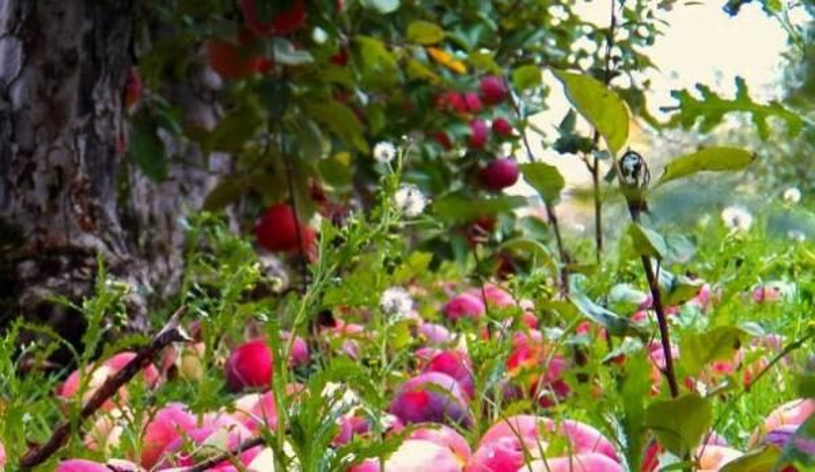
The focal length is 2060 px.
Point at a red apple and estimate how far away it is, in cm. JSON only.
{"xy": [283, 230], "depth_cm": 244.1}
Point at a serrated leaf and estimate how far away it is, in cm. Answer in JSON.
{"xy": [724, 106], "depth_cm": 125.9}
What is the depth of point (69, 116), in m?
2.23
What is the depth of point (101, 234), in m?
2.22
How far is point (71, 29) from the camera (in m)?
2.22
